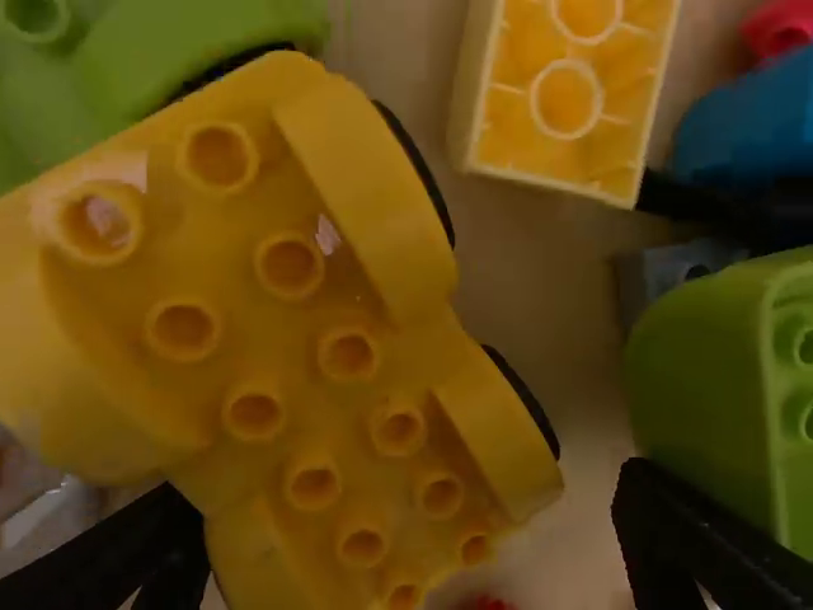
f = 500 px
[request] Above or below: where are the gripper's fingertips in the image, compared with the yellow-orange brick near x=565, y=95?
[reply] Below.
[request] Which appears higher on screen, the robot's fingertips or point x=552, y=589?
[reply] The robot's fingertips.
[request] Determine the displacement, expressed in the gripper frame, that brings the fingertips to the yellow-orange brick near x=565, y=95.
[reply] 2.7 centimeters to the right; 6.8 centimeters up; 2.8 centimeters forward.
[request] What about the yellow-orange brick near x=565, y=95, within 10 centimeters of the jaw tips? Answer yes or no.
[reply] Yes.
